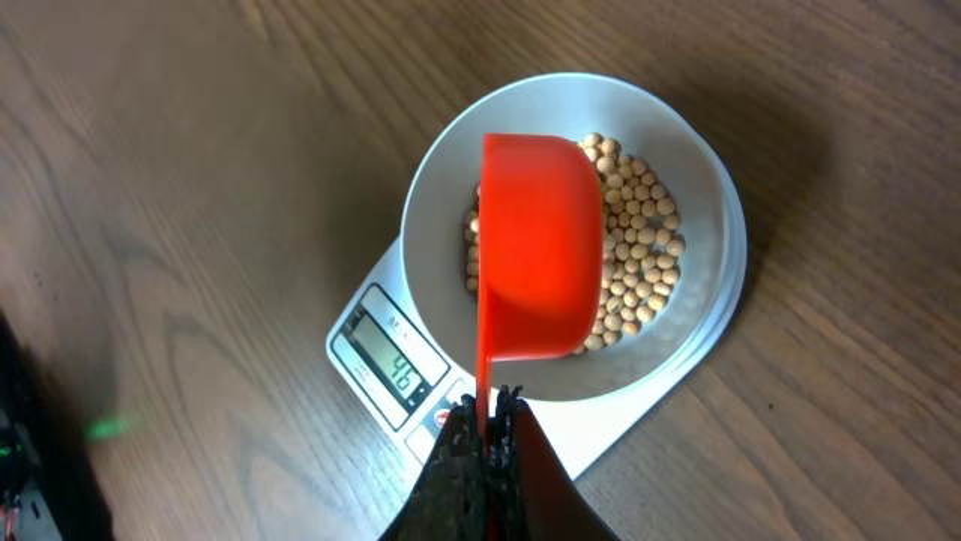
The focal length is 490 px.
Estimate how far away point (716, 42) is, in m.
0.233
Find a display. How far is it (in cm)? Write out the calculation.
Location: (395, 367)
Edge pixels: (358, 321), (414, 390)
Apparent span = sqrt((414 - 358)**2 + (390 - 321)**2) = 89 px
Real span ~ 5.2 cm
Depth = focal length * real span / apparent span = 490 * 5.2 / 89 = 28.6 cm
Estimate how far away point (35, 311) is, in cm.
45.0
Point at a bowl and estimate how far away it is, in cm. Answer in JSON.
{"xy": [568, 105], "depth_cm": 18.9}
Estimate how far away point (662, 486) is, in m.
0.231
